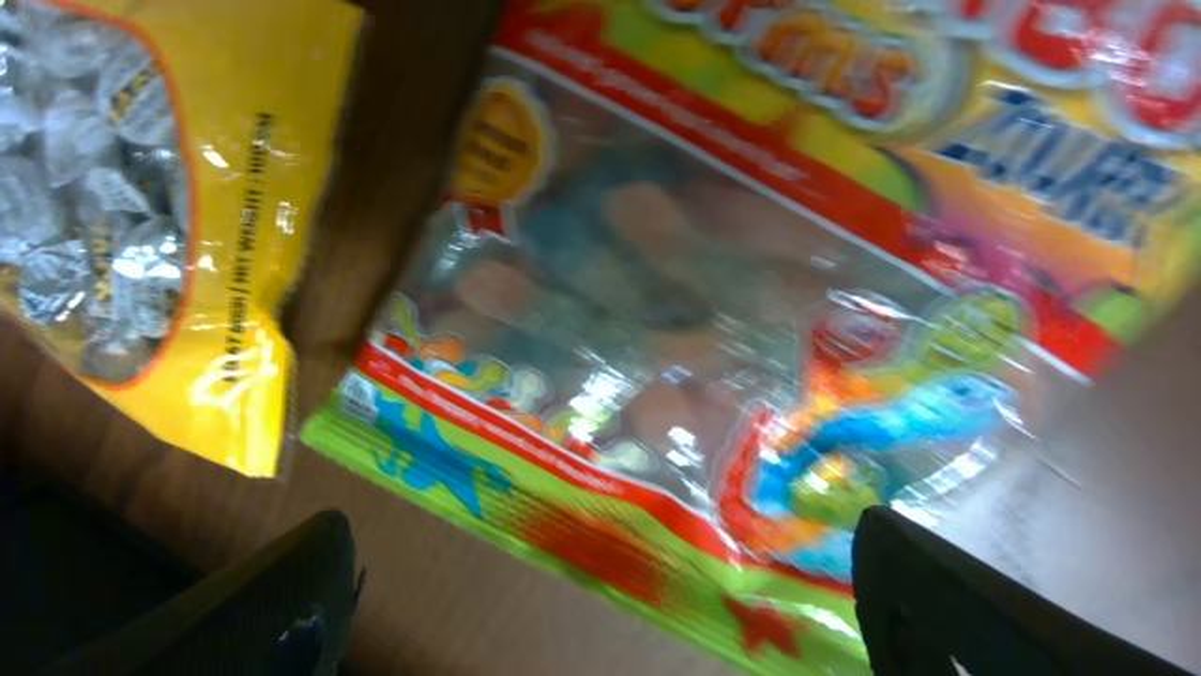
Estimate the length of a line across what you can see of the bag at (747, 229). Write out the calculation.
Real size ≈ 13.7 cm
Opposite edges: (478, 98), (1073, 389)
Apparent size = sqrt((1073 - 478)^2 + (389 - 98)^2) = 662 px
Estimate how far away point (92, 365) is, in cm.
14.3
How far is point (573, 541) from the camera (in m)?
0.138
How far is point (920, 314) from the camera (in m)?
0.110
